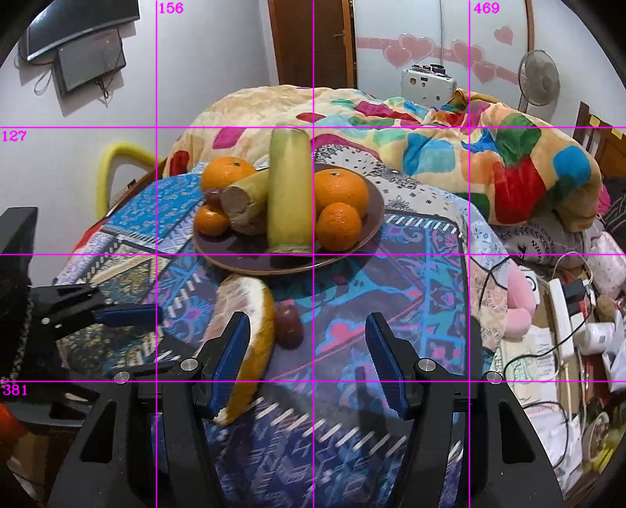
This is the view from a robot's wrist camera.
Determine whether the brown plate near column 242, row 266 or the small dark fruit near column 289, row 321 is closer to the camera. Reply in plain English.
The small dark fruit is the nearer one.
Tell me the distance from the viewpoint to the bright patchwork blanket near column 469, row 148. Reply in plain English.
The bright patchwork blanket near column 469, row 148 sits about 0.429 metres away.
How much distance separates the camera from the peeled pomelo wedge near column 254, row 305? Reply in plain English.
Roughly 0.153 metres.
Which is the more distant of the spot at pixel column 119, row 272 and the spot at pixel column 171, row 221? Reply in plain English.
I think the spot at pixel column 171, row 221.
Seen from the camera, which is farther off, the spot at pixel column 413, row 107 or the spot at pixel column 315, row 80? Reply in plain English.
The spot at pixel column 315, row 80 is the more distant one.
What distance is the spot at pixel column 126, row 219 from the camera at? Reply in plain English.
It's 0.310 metres away.
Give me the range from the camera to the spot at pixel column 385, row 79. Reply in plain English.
The camera is 1.431 metres from the spot at pixel column 385, row 79.
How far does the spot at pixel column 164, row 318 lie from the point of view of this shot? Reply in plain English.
I'd say 0.175 metres.
